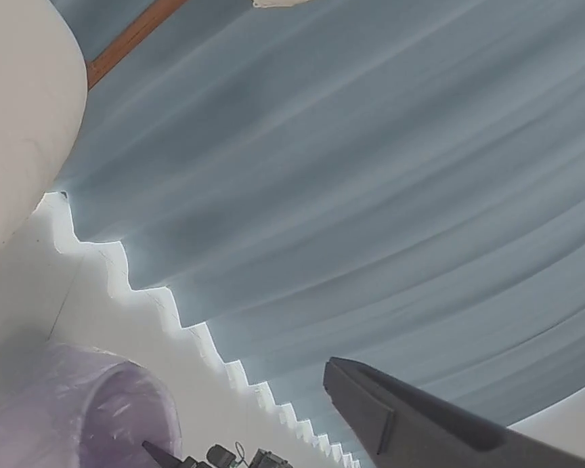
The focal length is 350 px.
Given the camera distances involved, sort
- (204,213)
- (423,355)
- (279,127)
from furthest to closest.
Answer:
1. (423,355)
2. (204,213)
3. (279,127)

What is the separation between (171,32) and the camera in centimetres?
52.5

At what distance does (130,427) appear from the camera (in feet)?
1.638

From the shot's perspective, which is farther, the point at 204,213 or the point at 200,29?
the point at 204,213

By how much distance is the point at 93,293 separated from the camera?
2.479 ft

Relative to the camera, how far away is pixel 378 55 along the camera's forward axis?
58.5 centimetres

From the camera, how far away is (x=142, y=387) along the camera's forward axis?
1.647 feet

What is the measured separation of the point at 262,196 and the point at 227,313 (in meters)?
0.377

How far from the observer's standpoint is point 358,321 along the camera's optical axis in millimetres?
1034

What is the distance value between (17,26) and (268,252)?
747mm

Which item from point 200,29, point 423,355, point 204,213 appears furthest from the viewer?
point 423,355

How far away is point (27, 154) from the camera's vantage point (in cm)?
18.0

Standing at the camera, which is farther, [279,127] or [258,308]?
[258,308]

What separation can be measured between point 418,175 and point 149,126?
22.79 inches

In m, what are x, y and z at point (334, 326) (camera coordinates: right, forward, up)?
(0.127, 1.041, -0.260)

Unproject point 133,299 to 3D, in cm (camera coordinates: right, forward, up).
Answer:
(-41.5, 87.9, -18.7)

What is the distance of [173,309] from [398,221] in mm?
676

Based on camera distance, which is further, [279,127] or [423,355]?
[423,355]

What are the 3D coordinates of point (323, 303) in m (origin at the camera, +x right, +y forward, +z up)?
(0.089, 0.991, -0.187)

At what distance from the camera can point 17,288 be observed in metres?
0.560

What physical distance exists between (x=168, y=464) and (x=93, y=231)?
1.708 feet

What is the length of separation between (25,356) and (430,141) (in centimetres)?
89.2

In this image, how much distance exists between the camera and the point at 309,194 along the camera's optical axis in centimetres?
78.3
